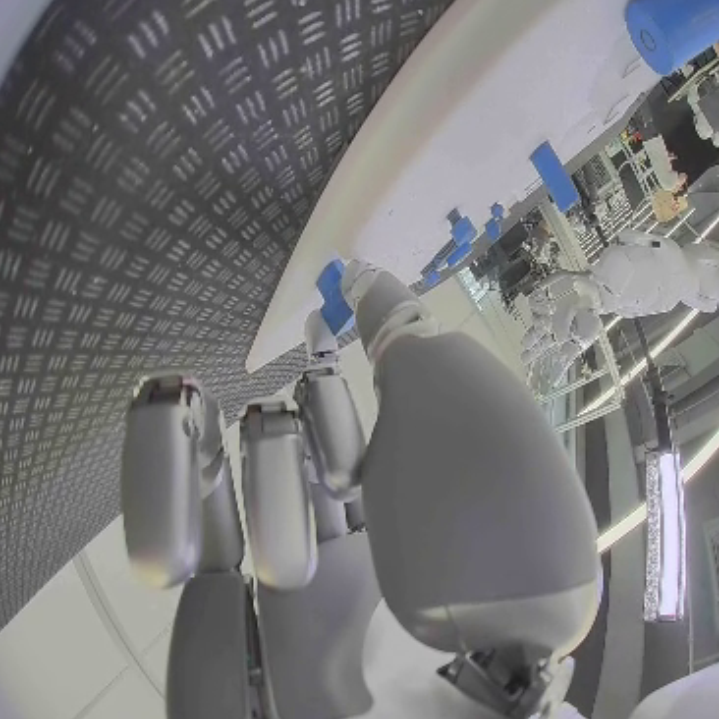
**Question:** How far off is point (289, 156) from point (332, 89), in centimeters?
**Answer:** ~2.0cm

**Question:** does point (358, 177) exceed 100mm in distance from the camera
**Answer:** No

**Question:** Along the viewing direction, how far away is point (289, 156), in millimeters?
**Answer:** ~68mm

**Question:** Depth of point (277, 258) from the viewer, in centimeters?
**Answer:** ~10.9cm

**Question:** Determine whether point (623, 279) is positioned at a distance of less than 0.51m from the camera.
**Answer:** Yes

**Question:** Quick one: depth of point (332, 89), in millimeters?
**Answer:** ~57mm

